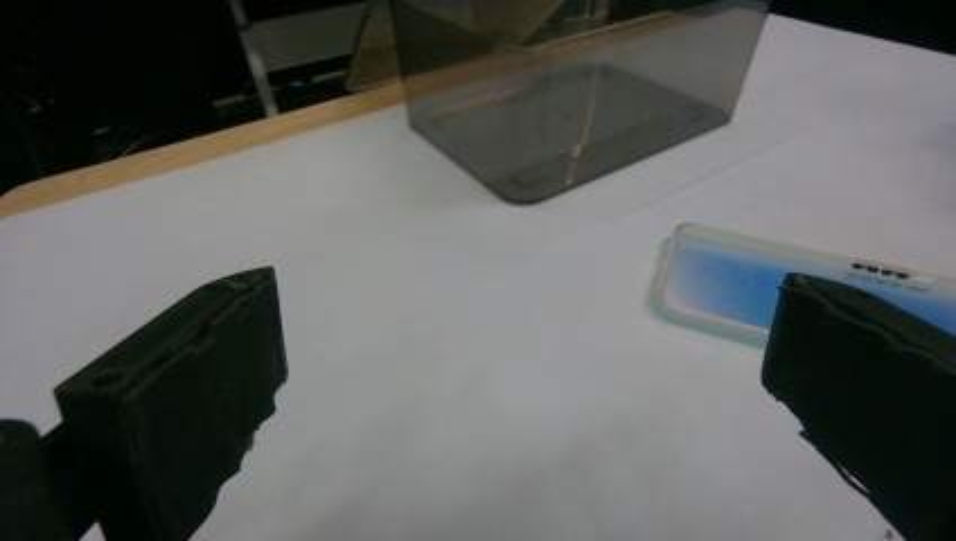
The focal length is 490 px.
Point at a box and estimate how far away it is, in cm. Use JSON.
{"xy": [560, 86], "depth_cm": 26.6}
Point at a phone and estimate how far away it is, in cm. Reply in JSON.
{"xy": [724, 269], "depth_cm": 26.1}
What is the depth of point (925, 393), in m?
0.06
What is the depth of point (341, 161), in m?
0.36
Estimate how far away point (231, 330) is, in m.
0.07
